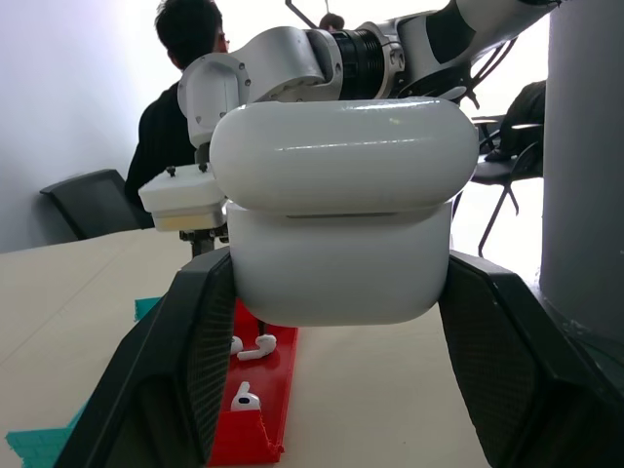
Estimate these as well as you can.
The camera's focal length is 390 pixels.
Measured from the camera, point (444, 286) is 88 millimeters away.
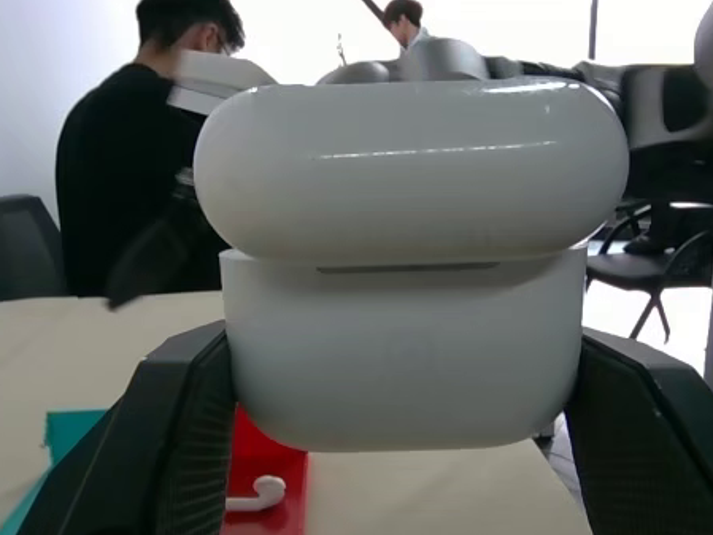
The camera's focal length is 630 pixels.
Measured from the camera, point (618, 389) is 79 millimeters away.
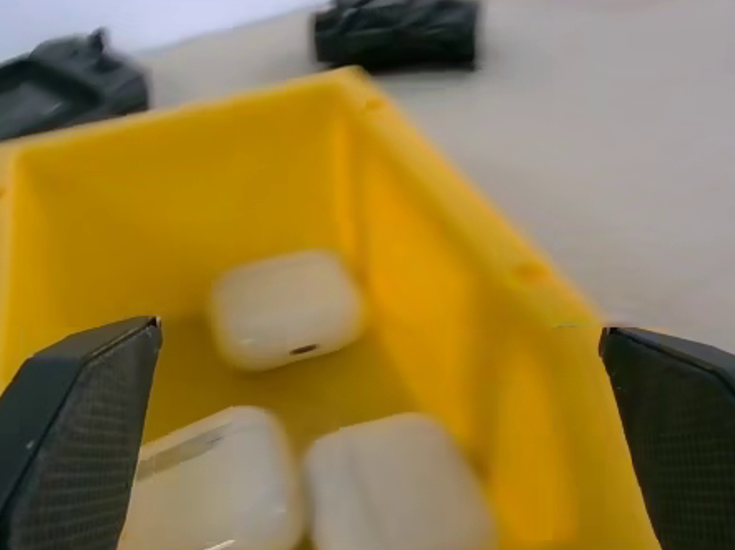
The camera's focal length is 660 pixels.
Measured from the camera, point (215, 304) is 224 millimeters away.
